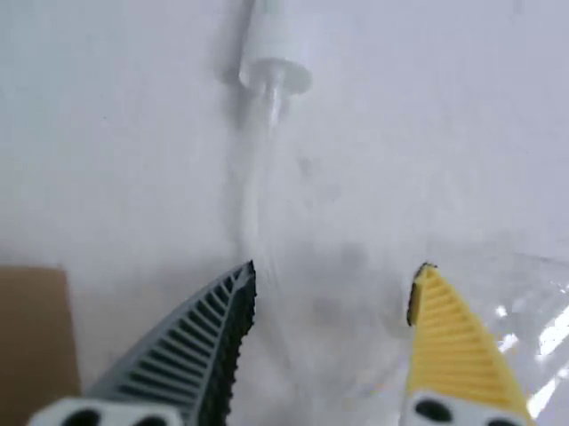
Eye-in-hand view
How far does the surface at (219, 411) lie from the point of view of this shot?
9.0 cm
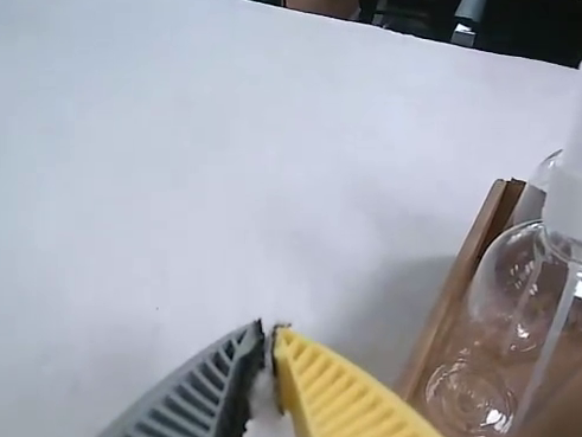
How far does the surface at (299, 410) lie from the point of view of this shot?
10.8 cm
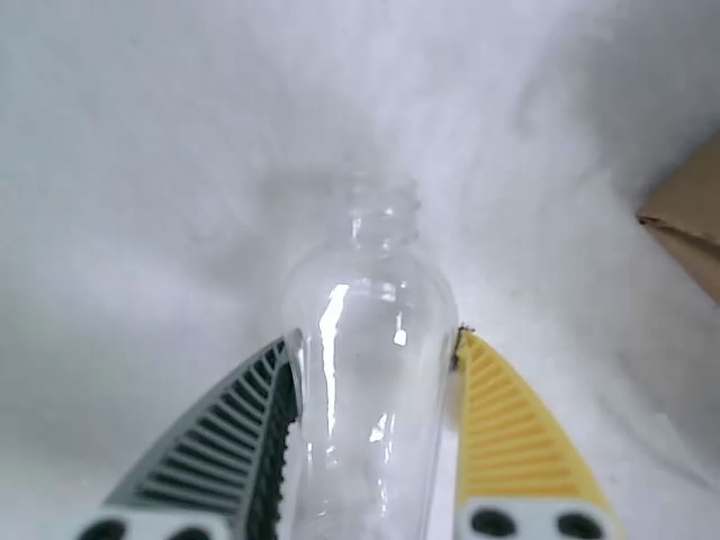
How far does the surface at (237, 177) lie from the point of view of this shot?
12.6 cm
